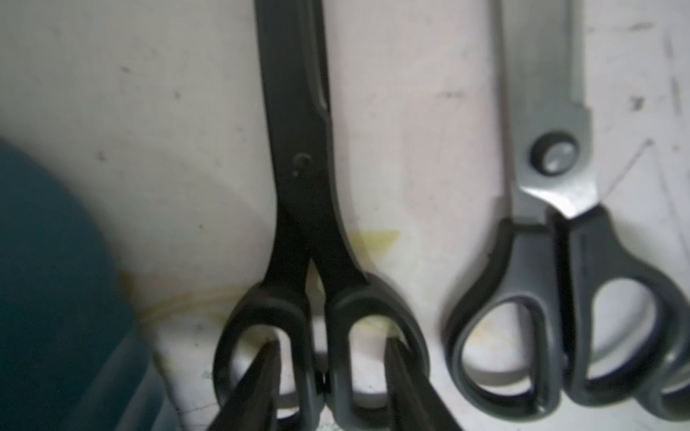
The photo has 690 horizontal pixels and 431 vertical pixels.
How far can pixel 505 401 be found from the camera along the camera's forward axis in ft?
0.324

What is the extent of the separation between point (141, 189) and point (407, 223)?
70mm

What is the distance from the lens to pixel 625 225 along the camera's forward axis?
0.250 ft

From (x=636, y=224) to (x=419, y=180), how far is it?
0.201 feet

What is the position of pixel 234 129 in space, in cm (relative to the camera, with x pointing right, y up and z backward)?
(-2.6, 1.9, -6.2)

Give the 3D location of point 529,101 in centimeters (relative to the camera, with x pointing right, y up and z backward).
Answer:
(4.1, 2.4, -6.1)

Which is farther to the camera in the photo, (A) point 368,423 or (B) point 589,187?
(A) point 368,423

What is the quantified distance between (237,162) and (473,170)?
0.059m

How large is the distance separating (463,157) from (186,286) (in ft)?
0.277

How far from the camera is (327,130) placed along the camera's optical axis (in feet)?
0.199

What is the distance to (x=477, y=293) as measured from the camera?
82mm

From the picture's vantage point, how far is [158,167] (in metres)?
0.065

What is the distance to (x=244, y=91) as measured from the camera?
0.059 meters

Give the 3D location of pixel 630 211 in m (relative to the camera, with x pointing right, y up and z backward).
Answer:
(0.075, 0.001, -0.074)

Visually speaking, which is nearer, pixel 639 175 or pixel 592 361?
pixel 639 175

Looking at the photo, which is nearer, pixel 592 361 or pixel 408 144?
pixel 408 144

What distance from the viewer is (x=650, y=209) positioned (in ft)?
0.244

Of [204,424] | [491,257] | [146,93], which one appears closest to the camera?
[146,93]

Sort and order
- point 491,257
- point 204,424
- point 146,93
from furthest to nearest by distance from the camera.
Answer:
1. point 204,424
2. point 491,257
3. point 146,93

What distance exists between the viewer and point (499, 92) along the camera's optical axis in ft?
0.200

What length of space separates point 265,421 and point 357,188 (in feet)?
0.229

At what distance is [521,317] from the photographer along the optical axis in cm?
9.0

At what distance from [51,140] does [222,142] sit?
4.1cm
